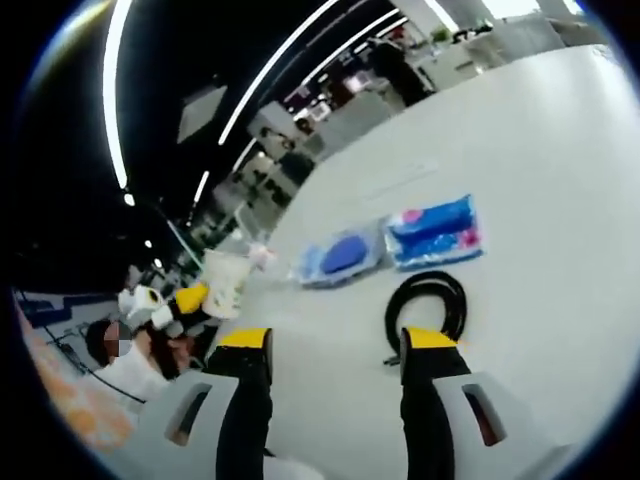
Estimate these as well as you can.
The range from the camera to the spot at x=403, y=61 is 1.8 m.
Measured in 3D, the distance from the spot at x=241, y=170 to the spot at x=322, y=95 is 2.6 m.
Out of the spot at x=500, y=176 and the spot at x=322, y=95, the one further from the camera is the spot at x=322, y=95.
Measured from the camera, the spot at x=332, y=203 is 0.6 m away.
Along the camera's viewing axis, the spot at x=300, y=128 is 2.6 m out.
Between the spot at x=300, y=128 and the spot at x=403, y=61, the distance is 1.6 m.
